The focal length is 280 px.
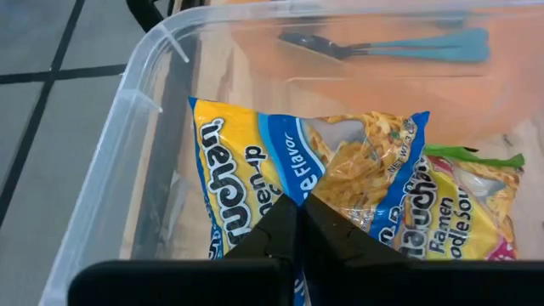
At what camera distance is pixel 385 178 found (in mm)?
121

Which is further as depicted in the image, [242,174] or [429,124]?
[429,124]

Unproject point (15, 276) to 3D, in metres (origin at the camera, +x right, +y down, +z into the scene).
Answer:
(-1.047, 0.492, 1.107)

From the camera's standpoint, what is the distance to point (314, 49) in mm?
294

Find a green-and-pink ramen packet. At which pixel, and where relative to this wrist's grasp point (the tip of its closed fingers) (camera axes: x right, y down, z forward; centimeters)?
[476, 212], offset (10.2, 1.2, 4.2)

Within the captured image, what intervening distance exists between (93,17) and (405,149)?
199.7cm

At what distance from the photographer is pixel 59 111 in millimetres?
1375

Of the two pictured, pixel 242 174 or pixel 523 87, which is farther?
pixel 523 87

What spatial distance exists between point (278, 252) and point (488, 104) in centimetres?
26.9

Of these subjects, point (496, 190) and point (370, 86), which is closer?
point (496, 190)

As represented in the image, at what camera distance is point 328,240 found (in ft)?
0.220

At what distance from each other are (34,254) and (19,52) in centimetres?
121.4

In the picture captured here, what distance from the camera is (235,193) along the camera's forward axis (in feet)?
0.365

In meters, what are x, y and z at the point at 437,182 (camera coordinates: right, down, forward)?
(0.094, 0.015, 0.157)

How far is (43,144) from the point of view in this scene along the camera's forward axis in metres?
1.319

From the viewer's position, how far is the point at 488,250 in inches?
5.73

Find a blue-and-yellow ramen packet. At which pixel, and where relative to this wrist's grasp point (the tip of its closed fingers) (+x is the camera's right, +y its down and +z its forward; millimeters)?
[280, 161], offset (-7, -16, 3)

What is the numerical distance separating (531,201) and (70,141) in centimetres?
159.9

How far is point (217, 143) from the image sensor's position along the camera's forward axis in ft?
0.388
